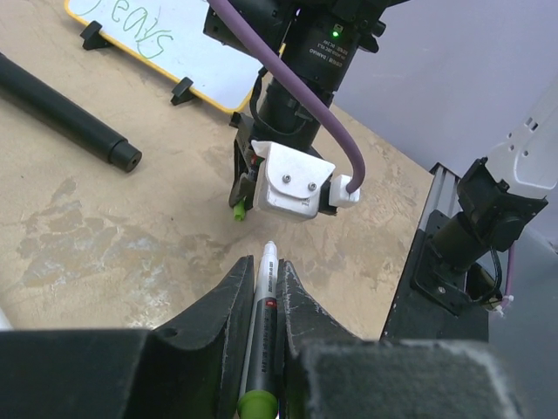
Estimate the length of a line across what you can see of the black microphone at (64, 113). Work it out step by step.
Actual size ~ 3.2 cm
Edges: (55, 128), (73, 102)
Apparent size = sqrt((73 - 55)**2 + (128 - 102)**2) = 32 px
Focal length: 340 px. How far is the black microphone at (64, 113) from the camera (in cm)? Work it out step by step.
Distance = focal length * actual size / apparent size = 340 * 3.2 / 32 = 34.0 cm
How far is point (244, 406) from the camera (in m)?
0.081
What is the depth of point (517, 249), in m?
0.602
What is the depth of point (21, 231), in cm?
27.1
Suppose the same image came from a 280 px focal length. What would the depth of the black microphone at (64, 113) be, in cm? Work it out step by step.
Distance = focal length * actual size / apparent size = 280 * 3.2 / 32 = 28.0 cm
